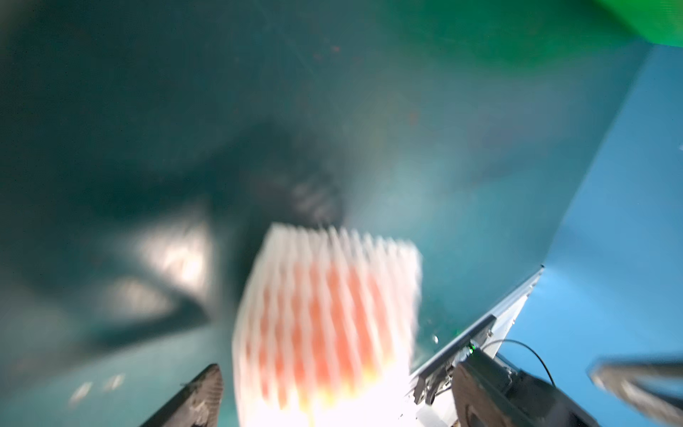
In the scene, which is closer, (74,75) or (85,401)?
(74,75)

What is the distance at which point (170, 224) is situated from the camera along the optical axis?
0.270ft

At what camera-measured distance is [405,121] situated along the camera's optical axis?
124mm

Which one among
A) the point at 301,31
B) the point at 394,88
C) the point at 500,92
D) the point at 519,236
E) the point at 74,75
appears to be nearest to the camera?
the point at 74,75

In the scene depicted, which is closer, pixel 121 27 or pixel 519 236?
pixel 121 27

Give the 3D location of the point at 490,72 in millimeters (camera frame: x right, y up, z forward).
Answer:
(94, 89, 147)

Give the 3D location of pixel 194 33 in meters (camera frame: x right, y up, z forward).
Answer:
(-0.040, 0.050, 0.066)

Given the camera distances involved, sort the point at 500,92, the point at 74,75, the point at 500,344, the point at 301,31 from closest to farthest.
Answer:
the point at 74,75
the point at 301,31
the point at 500,92
the point at 500,344

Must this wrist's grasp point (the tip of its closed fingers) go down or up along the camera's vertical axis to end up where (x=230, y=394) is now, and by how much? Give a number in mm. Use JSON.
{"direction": "down", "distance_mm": 39}

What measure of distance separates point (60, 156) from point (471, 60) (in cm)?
17.7

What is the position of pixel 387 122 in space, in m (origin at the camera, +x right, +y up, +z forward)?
(0.024, 0.048, 0.118)

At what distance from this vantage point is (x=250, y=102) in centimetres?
8.1

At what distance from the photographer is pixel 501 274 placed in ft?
1.19

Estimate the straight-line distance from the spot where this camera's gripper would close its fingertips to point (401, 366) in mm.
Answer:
26

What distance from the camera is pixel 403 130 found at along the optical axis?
12.6 cm

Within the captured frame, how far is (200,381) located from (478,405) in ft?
0.29

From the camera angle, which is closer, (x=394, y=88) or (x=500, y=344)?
(x=394, y=88)

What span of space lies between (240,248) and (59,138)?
2.30 inches

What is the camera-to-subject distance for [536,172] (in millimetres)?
266

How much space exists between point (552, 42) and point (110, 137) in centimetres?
26.3

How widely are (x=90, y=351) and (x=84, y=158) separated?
6.5 centimetres

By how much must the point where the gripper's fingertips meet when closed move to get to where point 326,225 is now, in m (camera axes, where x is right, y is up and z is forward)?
(-0.006, 0.051, 0.028)

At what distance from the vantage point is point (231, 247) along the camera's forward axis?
99 mm

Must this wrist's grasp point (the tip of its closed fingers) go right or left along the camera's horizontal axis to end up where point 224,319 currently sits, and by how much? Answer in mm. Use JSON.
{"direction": "left", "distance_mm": 53}

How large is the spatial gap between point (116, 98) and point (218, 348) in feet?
0.34

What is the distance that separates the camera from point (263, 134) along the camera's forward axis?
87 millimetres

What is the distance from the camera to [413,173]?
146mm
